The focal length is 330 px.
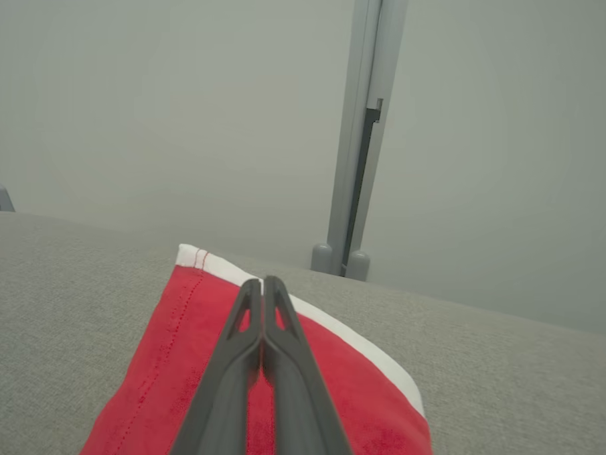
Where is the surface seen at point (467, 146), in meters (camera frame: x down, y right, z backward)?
(-0.115, 0.234, -0.520)

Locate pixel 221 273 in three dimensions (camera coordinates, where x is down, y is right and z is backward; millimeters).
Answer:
(23, -40, -159)

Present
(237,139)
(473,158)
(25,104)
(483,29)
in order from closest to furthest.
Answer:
(483,29) < (473,158) < (237,139) < (25,104)

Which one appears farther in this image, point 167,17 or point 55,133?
point 55,133

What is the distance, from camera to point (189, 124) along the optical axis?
625mm

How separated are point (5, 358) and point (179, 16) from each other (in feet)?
1.879

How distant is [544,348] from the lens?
26.1 centimetres

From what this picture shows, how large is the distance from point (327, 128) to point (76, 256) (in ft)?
1.370

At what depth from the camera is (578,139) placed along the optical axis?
1.580 ft

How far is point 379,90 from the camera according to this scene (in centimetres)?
52.6

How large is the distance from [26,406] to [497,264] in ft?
2.056

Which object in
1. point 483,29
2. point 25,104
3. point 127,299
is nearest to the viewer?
point 127,299

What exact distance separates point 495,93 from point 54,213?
100.7 cm

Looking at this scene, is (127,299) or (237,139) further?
(237,139)

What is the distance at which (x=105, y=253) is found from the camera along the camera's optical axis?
0.327m

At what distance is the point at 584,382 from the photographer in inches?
9.04

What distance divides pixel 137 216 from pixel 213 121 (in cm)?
32.2

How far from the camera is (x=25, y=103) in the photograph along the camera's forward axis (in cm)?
70.8

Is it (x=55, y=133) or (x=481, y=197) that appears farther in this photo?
(x=55, y=133)

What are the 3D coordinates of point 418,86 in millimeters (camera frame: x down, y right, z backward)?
(-198, 159, -508)

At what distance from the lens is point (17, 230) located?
0.370 metres

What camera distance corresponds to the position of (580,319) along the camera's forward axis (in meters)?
0.569

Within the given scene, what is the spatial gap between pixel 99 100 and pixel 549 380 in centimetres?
80.9
